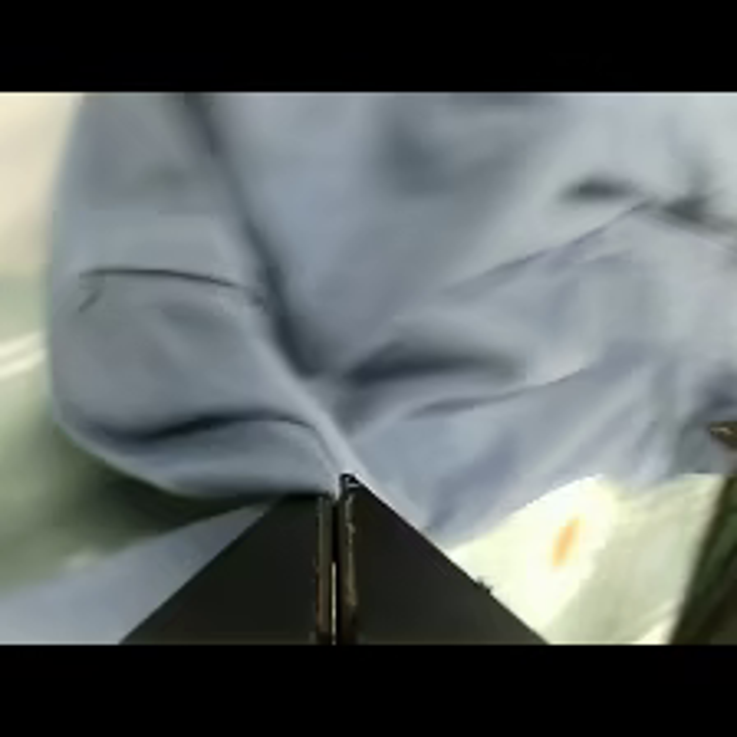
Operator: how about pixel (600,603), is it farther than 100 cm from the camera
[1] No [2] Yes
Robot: 1
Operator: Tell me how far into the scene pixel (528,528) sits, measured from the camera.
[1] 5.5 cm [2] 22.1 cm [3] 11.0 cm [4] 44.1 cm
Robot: 4
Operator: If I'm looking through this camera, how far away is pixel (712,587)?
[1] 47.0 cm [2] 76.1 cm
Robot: 2
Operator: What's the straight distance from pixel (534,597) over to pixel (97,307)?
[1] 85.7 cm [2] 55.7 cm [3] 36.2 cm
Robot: 3
